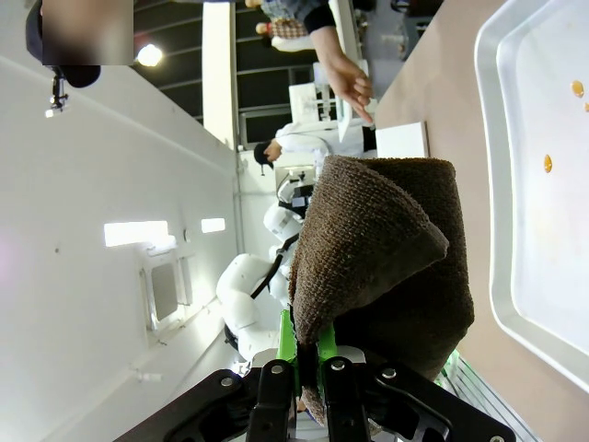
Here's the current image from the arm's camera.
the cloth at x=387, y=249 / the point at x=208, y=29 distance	7.0 m
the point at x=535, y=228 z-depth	0.3 m
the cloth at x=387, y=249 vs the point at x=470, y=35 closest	The cloth at x=387, y=249
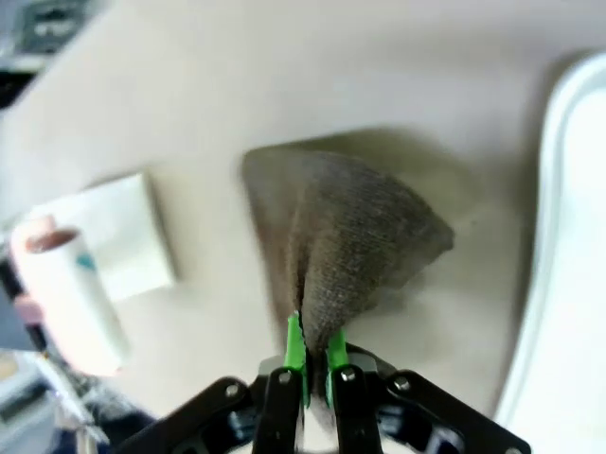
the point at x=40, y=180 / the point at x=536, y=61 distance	0.6 m
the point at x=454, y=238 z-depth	0.2 m
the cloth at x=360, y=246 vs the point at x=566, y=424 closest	The cloth at x=360, y=246
